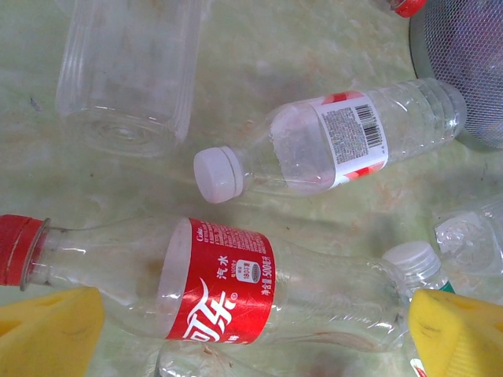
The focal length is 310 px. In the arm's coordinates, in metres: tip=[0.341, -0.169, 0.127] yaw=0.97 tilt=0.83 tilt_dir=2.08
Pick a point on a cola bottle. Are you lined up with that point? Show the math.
Cola bottle: at (220, 290)
Where the gripper would land if lowered straight down: (204, 274)
Offset right in the picture ≈ 0.007 m
Offset up in the picture ≈ -0.007 m
Picture right, in the arm's axes = (cos(yaw), sin(yaw)) = (cos(0.97), sin(0.97)) = (0.565, 0.825)
Picture up, in the arm's axes = (-sin(yaw), cos(yaw)) = (-0.825, 0.565)
Move = offset right · picture right + offset up · picture up = 0.007 · (0.565, 0.825) + (-0.007) · (-0.825, 0.565) = (0.010, 0.002) m
Target = tip + move = (0.341, -0.169) + (0.010, 0.002) = (0.351, -0.167) m
Length of the move = √(0.010² + 0.002²) = 0.010 m
Lined up (within 0.02 m)? 0.010 < 0.02, so yes
